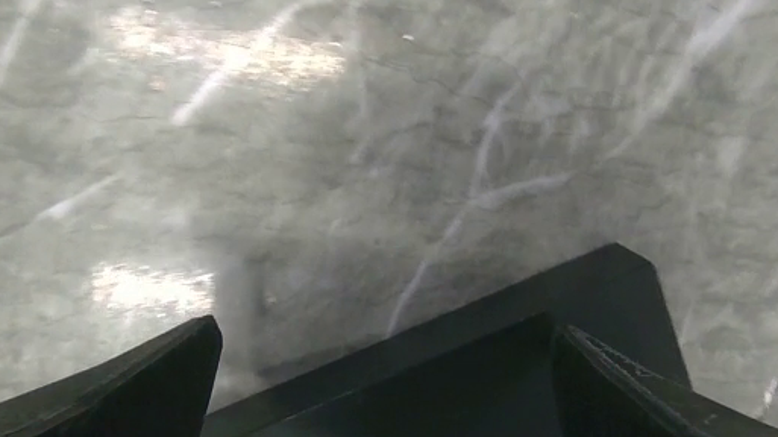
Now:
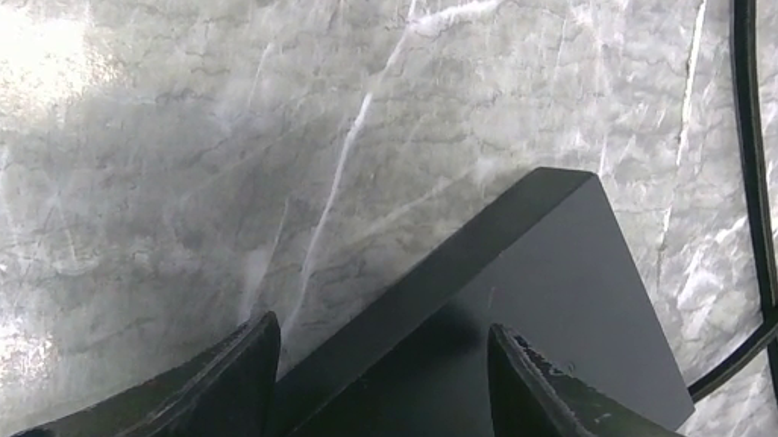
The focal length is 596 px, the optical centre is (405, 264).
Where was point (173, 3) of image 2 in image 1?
[259, 190]
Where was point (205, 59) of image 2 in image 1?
[281, 233]
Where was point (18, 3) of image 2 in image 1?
[149, 195]
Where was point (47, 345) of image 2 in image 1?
hidden
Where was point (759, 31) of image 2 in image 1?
out of view
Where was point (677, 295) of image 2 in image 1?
out of view
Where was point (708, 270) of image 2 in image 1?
out of view
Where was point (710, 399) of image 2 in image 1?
out of view
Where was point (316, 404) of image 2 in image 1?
moved
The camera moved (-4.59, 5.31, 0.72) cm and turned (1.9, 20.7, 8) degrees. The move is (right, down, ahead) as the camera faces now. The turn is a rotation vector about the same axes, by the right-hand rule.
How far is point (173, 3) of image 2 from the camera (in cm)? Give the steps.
Match in image 1: (259, 190)
Lens distortion: small
Without the rotation = (259, 190) rotated by (-1.9, -20.7, -8) degrees = (-12, 240)
Parallax in y = 240 - 3 = 237 px
Pixels from centre = 240 - 264 = -24 px
Depth = (focal length * move down - pixels from centre * move ahead) / parallax = (596 * 5.31 - (-24) * 0.72) / 237 = (3164.76 - (-17.28)) / 237 = 3182.04 / 237 = 13.4 cm
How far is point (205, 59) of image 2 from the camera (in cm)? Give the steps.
Match in image 1: (281, 233)
Lens distortion: small
Without the rotation = (281, 233) rotated by (-1.9, -20.7, -8) degrees = (25, 287)
Parallax in y = 287 - 59 = 228 px
Pixels from centre = 287 - 264 = 23 px
Depth = (focal length * move down - pixels from centre * move ahead) / parallax = (596 * 5.31 - 23 * 0.72) / 228 = (3164.76 - 16.56) / 228 = 3148.2 / 228 = 13.8 cm
